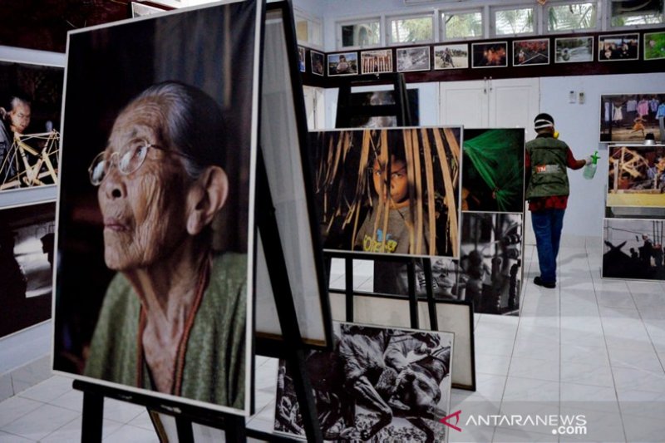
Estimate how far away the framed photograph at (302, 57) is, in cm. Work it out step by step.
Endpoints: (301, 46), (303, 72)
True size: about 32.1 cm
Apparent size = sqrt((303 - 301)^2 + (72 - 46)^2) = 26 px
Focal length: about 600 px
Depth = focal length * true size / apparent size = 600 * 32.1 / 26 = 740.8 cm
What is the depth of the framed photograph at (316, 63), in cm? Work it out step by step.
Endpoints: (317, 50), (317, 75)
True size: about 31.7 cm
Apparent size = 75 - 50 = 25 px
Depth = focal length * true size / apparent size = 600 * 31.7 / 25 = 760.8 cm
